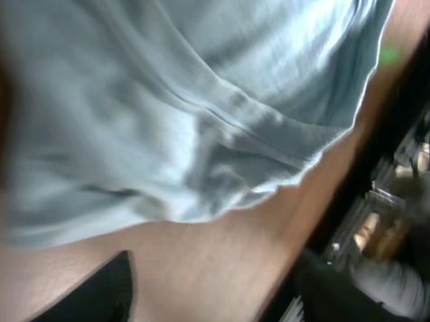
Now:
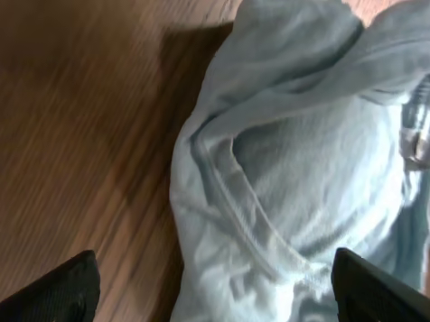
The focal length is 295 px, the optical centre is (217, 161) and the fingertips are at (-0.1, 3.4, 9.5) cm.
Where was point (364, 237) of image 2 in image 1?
[295, 57]
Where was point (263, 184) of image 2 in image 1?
out of view
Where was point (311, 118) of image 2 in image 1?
out of view
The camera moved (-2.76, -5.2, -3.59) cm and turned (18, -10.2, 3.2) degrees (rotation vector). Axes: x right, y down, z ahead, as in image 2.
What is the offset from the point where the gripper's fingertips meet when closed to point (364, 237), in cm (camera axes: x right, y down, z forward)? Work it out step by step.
In image 1: (295, 57)
Lens distortion: small
Without the rotation = (295, 57) rotated by (-18, 10.2, -3.2) degrees = (345, 145)
Shift in y = 145 - 237 = -92 px
Pixels from centre = 145 - 161 = -16 px
Depth = (focal length * move down - pixels from centre * move ahead) / shift = (295 * (-5.2) - (-16) * (-3.59)) / (-92) = (-1534 - 57.44) / (-92) = -1591.44 / (-92) = 17.3 cm
Right of the camera = (x - centre x) * depth / focal length = (364 - 217) * 17.3 / 295 = 8.6 cm
Down from the camera = (y - centre y) * depth / focal length = (237 - 161) * 17.3 / 295 = 4.5 cm
From the fingertips = (right, down, depth) - fingertips = (8.6, 4.5, 17.3) - (-0.1, 3.4, 9.5) = (8.7, 1.1, 7.8) cm
Is that point where the fingertips would close? no
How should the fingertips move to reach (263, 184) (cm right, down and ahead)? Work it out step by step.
In image 1: out of view, so can't triangulate
Estimated depth: about 13.5 cm
Right of the camera = (x - centre x) * depth / focal length = (263 - 217) * 13.5 / 295 = 2.1 cm
Down from the camera = (y - centre y) * depth / focal length = (184 - 161) * 13.5 / 295 = 1.1 cm
From the fingertips = (right, down, depth) - fingertips = (2.1, 1.1, 13.5) - (-0.1, 3.4, 9.5) = (2.2, -2.3, 4.0) cm
Is that point where the fingertips would close? no
